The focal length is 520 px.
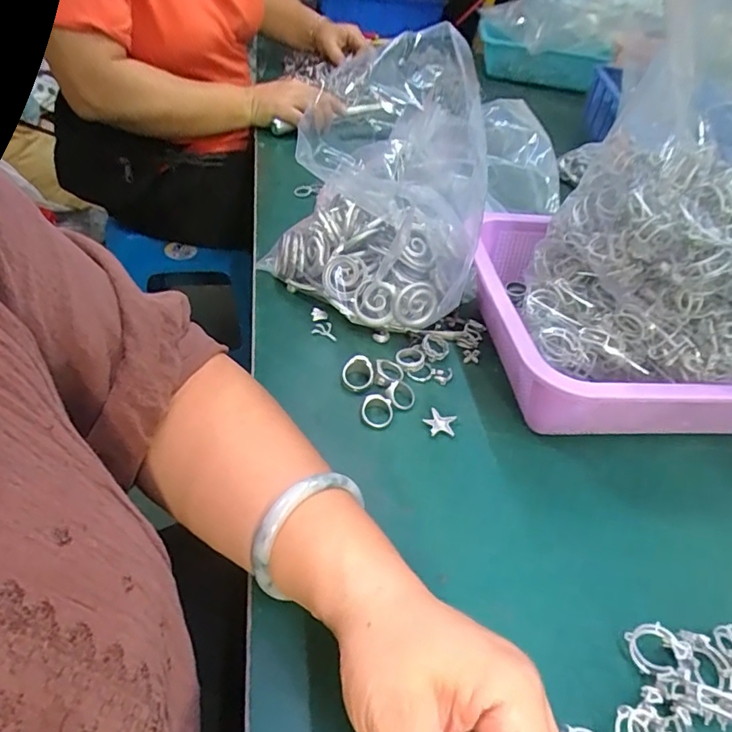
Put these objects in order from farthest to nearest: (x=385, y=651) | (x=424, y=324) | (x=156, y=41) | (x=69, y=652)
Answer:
1. (x=156, y=41)
2. (x=424, y=324)
3. (x=385, y=651)
4. (x=69, y=652)

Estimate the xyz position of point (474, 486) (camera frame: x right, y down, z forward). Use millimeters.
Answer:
(73, 82, 354)

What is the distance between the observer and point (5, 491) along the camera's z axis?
167 millimetres

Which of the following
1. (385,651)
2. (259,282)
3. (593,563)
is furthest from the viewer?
(259,282)

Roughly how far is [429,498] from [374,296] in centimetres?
17.3

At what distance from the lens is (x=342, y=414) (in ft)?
1.241

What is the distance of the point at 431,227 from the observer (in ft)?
1.387

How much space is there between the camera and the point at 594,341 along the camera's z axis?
35.4 centimetres

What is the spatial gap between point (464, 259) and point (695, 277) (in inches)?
6.14

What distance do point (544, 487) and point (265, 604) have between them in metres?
0.198

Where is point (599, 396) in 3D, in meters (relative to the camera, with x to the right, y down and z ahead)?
(0.141, 0.019, 0.315)

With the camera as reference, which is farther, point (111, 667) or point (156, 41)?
point (156, 41)

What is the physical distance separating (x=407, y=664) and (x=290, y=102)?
2.265ft

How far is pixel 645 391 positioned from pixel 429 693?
0.751ft

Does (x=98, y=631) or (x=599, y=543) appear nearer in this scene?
(x=98, y=631)

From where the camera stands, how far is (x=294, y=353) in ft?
1.374

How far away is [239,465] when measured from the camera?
27.4 centimetres

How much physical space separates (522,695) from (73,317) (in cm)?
23.5

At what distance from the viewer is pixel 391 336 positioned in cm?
44.3

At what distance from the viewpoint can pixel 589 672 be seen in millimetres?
276

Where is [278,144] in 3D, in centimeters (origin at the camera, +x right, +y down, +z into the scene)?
(-12.0, -30.4, 71.8)

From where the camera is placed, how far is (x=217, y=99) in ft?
2.282

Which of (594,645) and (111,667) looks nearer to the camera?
(111,667)
